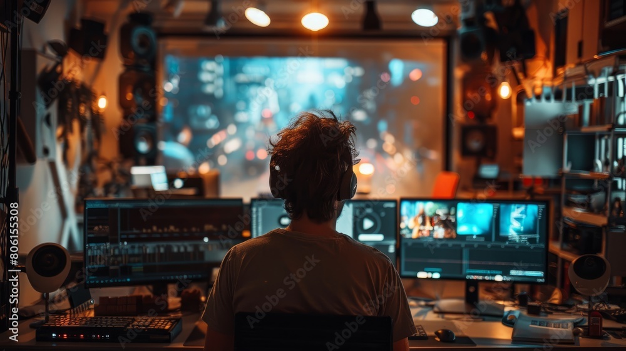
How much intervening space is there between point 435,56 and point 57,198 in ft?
15.0

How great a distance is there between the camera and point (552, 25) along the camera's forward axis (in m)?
4.13

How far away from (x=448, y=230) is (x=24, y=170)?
296cm

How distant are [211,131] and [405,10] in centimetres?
274

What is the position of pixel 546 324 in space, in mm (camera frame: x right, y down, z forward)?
(887, 564, 2082)

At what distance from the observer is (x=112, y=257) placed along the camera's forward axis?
2.32 metres

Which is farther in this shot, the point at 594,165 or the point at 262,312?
the point at 594,165

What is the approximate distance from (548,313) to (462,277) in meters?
0.37

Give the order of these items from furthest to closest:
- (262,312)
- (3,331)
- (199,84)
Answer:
(199,84) → (3,331) → (262,312)

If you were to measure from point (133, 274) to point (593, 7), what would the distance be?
266cm

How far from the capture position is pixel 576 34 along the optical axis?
10.6ft

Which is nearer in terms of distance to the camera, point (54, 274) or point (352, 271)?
point (352, 271)

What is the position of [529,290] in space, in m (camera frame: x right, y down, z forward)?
(1.13, 0.60, 2.86)

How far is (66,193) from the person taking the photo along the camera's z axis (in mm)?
4836

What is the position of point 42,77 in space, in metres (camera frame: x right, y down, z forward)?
(-2.04, -0.74, 4.14)

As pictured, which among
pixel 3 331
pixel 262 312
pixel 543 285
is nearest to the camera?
pixel 262 312

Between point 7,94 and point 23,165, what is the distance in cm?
160

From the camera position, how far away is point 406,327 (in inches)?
60.3

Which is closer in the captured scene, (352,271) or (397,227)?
(352,271)

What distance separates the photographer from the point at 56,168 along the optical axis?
461 centimetres

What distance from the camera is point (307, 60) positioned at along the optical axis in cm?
679

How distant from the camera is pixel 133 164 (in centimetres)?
584

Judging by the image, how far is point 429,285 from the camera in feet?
9.22
